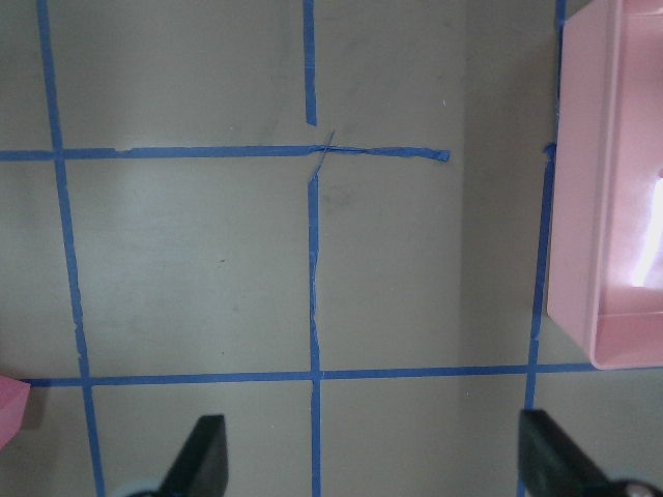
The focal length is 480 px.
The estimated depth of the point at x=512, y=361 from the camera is 0.519 m.
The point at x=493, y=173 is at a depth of 0.476 m.
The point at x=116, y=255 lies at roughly 0.480 m from the camera.
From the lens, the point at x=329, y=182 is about 0.472 m away.
